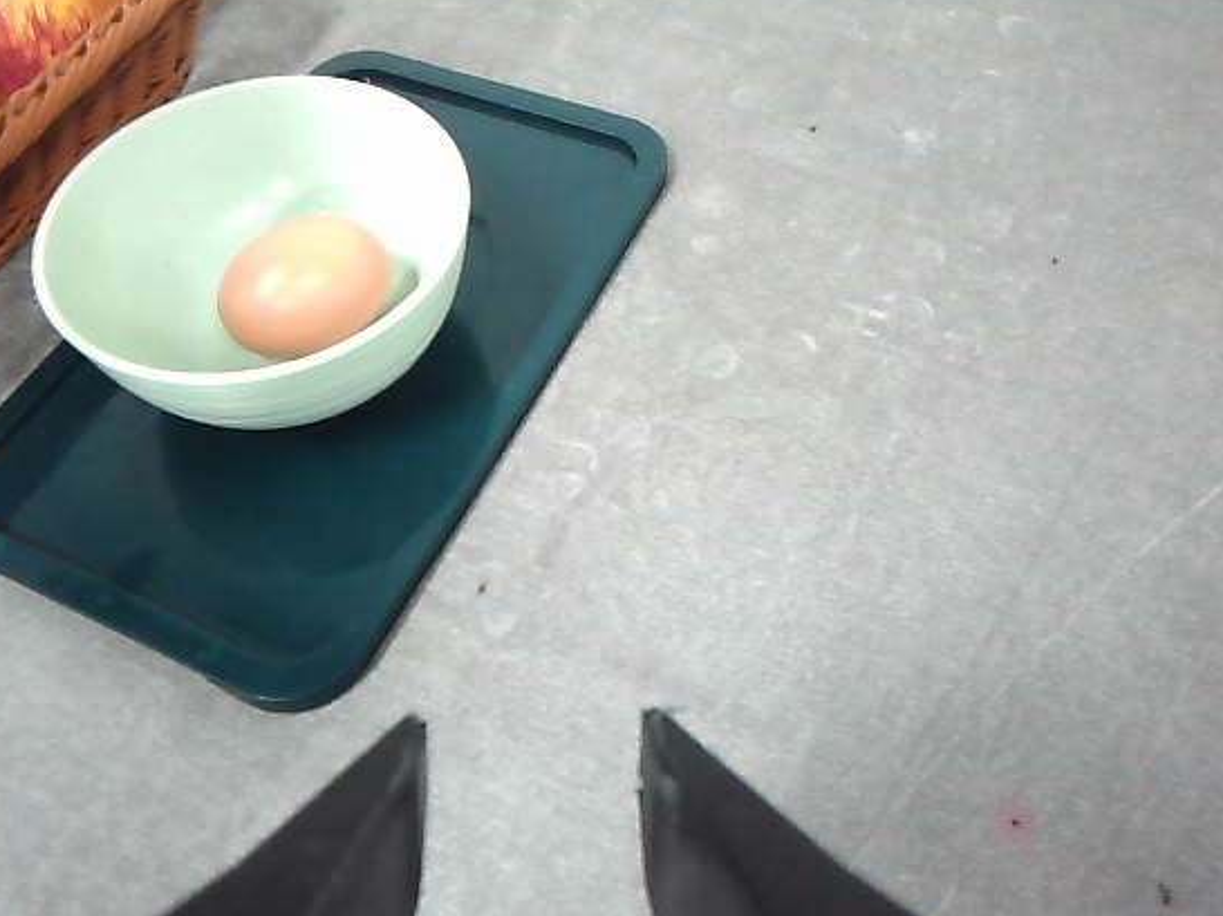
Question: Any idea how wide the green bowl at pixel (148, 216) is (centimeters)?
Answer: 12.7 centimeters

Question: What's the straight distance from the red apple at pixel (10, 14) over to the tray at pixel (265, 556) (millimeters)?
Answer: 232 millimeters

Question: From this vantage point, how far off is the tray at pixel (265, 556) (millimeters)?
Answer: 315 millimeters

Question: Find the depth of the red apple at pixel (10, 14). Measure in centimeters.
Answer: 37.4 centimeters

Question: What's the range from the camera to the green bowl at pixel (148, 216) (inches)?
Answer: 13.6 inches

